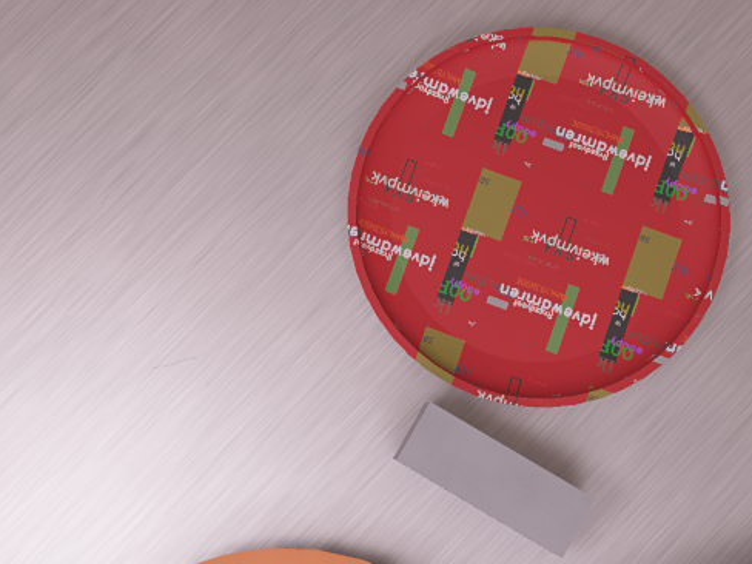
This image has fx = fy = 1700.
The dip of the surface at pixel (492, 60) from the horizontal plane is 20 degrees.
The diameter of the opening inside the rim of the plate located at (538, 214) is 16.3 cm.
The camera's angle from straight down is 5 degrees.
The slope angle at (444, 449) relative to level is 0 degrees.
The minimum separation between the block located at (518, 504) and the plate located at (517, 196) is 1.2 cm.
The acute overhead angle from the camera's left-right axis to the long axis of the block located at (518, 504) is 30 degrees.
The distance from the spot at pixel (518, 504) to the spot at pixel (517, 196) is 13.9 cm.
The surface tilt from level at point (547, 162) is 0 degrees.
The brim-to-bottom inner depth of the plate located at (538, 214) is 1.0 cm.
